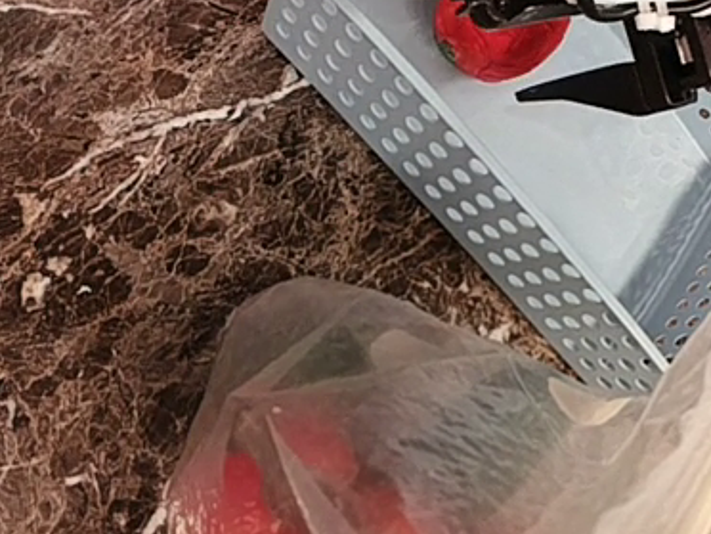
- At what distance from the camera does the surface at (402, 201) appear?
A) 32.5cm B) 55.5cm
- A
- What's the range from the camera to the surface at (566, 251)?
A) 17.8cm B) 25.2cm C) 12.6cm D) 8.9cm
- B
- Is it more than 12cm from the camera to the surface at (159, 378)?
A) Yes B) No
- A
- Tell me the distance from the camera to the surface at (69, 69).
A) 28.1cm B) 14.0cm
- A
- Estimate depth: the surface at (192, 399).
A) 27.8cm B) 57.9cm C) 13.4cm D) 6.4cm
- A
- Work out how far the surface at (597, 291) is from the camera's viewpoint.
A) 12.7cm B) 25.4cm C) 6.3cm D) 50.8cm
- B
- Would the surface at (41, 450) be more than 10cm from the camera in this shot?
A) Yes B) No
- A
